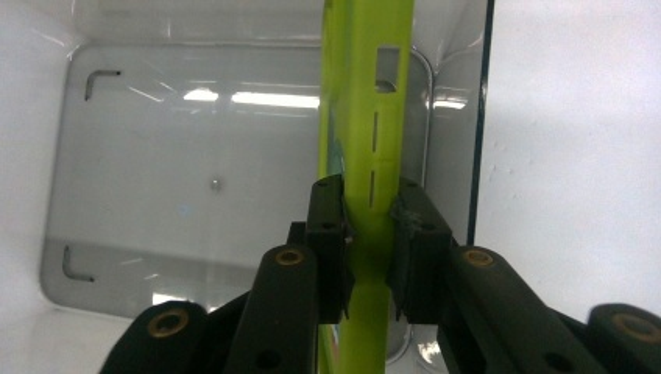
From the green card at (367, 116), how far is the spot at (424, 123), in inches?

4 inches

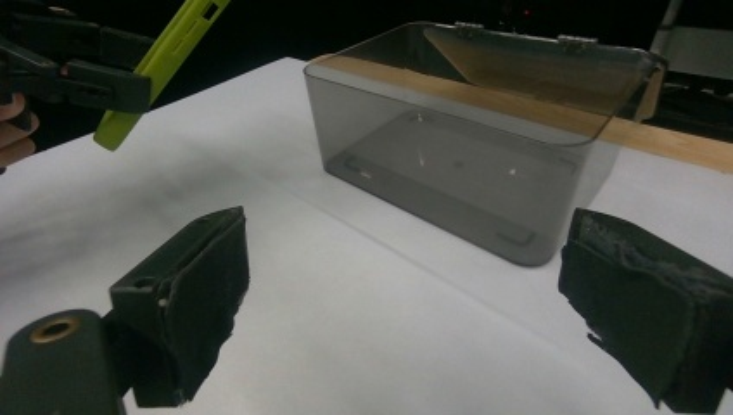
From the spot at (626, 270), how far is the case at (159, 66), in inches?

10 inches

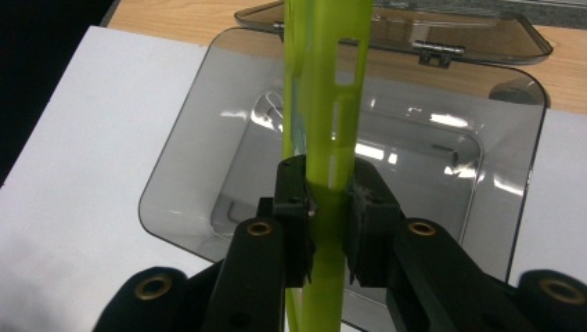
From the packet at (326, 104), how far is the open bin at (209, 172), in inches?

9 inches

